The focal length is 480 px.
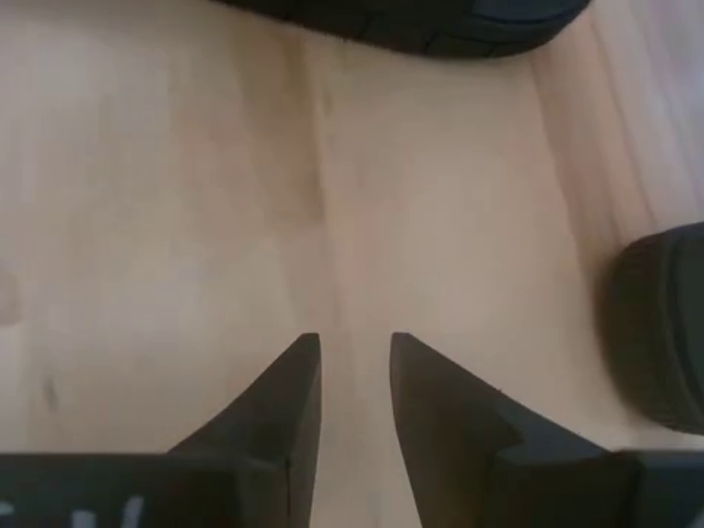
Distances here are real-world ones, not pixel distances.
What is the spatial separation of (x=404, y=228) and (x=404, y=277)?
0.018 meters

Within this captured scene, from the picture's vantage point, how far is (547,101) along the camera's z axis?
0.213 meters

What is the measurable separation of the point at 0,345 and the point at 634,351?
0.205 meters

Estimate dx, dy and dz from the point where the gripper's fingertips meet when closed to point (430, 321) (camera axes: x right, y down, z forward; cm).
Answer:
(2.4, 0.1, 5.4)

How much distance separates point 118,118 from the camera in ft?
0.457

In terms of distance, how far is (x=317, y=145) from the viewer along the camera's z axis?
163 millimetres

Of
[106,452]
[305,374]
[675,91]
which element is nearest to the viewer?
[305,374]

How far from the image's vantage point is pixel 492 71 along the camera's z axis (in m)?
0.205

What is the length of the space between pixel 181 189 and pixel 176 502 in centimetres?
12.1

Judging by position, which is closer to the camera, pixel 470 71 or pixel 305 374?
pixel 305 374

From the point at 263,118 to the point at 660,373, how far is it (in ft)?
0.529

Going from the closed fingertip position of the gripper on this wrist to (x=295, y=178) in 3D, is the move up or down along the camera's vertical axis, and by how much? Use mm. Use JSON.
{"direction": "up", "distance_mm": 47}

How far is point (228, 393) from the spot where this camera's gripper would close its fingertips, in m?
0.048

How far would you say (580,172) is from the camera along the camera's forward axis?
0.210 m

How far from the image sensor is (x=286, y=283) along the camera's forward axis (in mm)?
147

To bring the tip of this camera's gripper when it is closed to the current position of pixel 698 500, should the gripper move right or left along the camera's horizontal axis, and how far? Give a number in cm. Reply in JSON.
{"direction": "right", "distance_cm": 2.5}

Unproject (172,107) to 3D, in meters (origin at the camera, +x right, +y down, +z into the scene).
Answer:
(-0.057, -0.049, 0.146)

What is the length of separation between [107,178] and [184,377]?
0.204 ft

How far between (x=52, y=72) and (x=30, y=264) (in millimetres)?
59

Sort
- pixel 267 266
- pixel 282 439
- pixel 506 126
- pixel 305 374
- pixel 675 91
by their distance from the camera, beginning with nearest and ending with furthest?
pixel 282 439 → pixel 305 374 → pixel 267 266 → pixel 506 126 → pixel 675 91

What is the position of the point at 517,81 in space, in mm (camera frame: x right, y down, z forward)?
(70, -78, 209)

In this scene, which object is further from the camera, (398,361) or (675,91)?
(675,91)

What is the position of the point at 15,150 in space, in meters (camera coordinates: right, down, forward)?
(-0.095, -0.032, 0.126)

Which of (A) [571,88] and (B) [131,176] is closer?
(B) [131,176]

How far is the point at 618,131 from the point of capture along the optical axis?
0.744 ft

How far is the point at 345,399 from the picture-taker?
0.478 feet

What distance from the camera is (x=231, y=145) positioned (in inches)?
5.95
